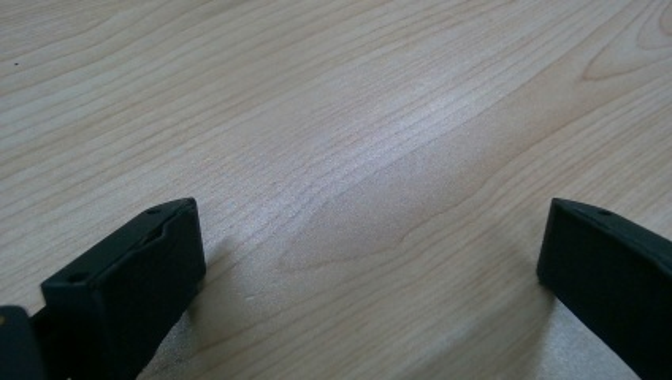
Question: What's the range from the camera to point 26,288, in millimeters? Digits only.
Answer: 94

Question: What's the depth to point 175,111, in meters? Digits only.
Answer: 0.120

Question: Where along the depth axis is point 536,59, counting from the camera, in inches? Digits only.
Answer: 5.2

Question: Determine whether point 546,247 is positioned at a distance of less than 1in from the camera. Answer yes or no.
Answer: No.

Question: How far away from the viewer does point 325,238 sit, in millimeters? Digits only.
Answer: 101

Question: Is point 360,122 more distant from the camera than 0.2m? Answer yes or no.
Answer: No.

